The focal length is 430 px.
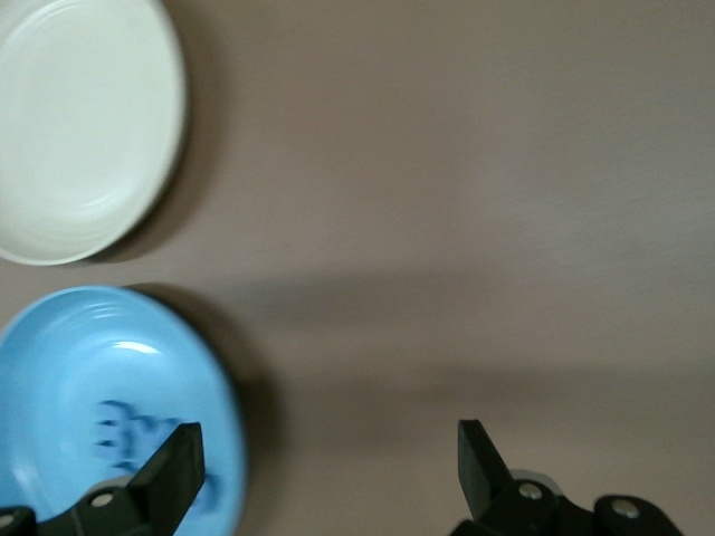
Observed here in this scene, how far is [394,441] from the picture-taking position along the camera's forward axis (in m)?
0.242

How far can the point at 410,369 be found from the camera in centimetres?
24.0

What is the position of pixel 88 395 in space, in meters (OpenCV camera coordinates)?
(-0.185, 0.086, 0.291)

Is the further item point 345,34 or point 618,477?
point 345,34

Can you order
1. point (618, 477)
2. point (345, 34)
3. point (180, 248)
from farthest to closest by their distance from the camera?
point (180, 248)
point (345, 34)
point (618, 477)

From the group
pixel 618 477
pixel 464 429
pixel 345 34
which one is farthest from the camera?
pixel 345 34

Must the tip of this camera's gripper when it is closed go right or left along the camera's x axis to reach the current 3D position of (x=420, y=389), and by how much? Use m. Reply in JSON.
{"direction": "right", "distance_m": 0.044}

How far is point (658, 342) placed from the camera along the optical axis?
208 mm

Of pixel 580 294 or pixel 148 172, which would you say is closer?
pixel 580 294

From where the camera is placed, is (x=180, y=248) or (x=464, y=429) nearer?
(x=464, y=429)

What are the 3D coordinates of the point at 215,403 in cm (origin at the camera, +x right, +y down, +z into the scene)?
(-8.9, 8.2, 26.3)

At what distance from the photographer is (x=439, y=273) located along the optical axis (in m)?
0.236

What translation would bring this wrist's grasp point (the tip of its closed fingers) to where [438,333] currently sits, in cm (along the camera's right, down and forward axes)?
(5.3, -2.5, 7.2)

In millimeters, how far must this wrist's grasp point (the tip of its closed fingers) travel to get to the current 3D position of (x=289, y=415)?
104

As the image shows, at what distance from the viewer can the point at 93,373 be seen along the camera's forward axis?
0.952 ft

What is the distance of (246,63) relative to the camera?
10.53 inches

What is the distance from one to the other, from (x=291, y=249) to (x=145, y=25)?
0.178 metres

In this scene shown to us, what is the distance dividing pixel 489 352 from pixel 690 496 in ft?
0.368

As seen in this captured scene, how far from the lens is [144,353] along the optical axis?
280mm

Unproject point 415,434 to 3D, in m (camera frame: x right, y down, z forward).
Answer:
(0.030, 0.092, 0.239)

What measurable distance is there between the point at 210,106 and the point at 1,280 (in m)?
0.216

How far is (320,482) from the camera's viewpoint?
10.01 inches

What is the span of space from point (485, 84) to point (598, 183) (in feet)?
0.256

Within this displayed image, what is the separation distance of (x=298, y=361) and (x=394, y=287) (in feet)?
0.240

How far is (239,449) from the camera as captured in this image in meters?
0.259

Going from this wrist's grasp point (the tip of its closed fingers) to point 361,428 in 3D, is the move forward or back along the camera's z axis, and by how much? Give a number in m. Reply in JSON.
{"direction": "forward", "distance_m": 0.084}

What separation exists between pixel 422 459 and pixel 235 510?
0.386ft
